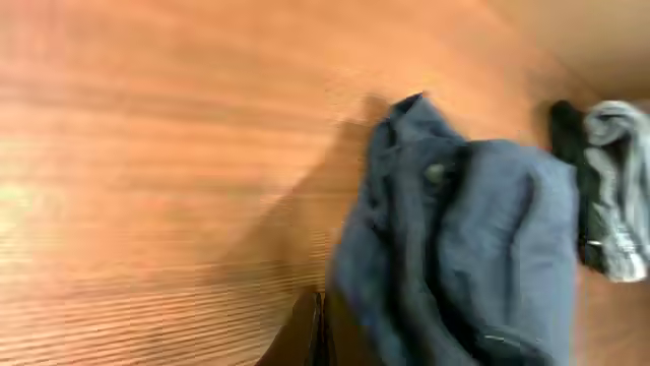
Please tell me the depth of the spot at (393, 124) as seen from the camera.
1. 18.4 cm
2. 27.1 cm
2. 27.1 cm
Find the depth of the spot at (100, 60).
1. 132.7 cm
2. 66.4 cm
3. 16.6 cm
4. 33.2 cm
3. 16.6 cm
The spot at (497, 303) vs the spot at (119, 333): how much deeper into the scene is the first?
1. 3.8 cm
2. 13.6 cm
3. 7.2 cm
3. 7.2 cm
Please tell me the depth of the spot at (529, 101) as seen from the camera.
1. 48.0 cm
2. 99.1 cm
1. 48.0 cm
